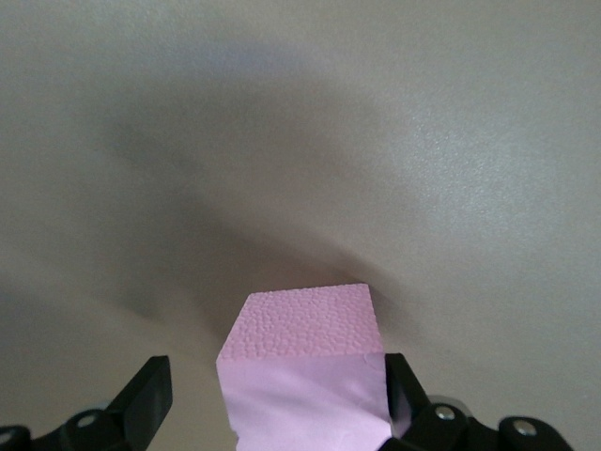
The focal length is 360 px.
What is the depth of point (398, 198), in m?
0.165
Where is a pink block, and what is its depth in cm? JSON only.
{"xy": [301, 370], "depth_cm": 12.8}
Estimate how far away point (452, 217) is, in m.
0.166
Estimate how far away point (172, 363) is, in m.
0.198
